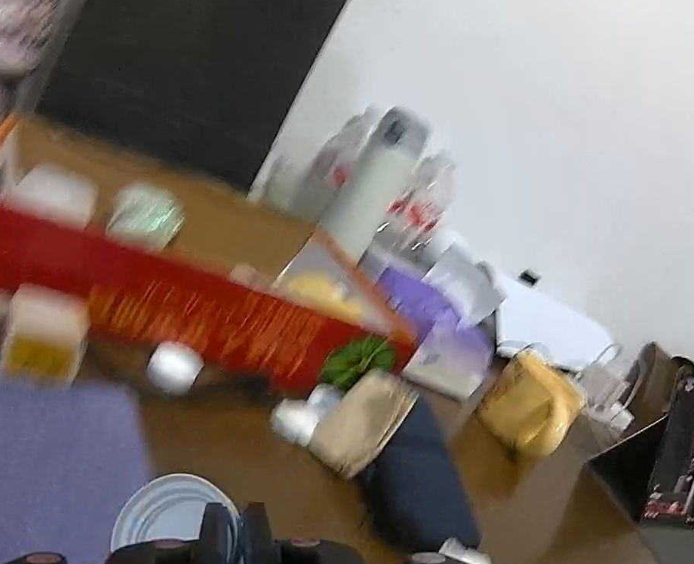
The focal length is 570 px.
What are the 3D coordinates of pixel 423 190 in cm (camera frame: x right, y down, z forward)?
(11.2, -13.1, 81.6)

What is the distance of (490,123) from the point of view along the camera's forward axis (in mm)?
845

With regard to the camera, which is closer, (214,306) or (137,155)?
(214,306)

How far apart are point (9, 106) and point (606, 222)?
3.241 feet

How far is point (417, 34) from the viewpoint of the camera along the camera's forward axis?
743 millimetres

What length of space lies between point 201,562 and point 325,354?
30.5cm

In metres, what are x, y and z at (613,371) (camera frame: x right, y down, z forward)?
(0.464, 0.133, 0.906)

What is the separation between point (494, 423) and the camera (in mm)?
576

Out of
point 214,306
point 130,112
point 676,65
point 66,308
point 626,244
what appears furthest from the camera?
point 626,244

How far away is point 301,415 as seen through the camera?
360 millimetres

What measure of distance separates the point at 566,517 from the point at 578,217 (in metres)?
0.642

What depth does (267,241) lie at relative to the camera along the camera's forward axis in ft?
1.934

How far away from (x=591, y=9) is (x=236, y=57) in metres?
0.612

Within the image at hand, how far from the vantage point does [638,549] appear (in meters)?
0.524

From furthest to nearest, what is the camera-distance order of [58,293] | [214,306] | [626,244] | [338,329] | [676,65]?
[626,244]
[676,65]
[338,329]
[214,306]
[58,293]

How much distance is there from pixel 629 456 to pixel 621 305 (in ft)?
1.967

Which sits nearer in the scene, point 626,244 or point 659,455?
point 659,455

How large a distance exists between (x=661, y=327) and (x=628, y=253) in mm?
292

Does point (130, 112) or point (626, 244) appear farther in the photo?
point (626, 244)

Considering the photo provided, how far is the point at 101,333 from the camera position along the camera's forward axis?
0.324 metres

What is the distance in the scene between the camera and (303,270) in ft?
1.928

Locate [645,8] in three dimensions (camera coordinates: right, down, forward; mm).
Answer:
(550, -501, 844)

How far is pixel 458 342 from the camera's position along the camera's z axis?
22.37 inches
